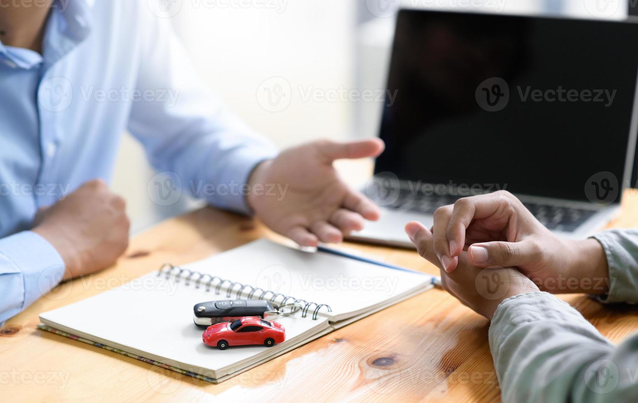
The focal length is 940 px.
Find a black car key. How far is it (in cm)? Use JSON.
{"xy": [230, 311], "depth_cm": 86.6}
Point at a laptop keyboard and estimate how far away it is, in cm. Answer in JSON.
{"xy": [538, 210], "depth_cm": 113.4}
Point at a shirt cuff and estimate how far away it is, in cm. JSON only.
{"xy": [533, 314], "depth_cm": 80.2}
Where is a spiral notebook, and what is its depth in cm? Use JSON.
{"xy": [222, 278], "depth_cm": 97.7}
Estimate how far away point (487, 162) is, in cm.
119.8
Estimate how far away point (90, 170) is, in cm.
126.7
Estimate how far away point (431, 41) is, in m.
1.227
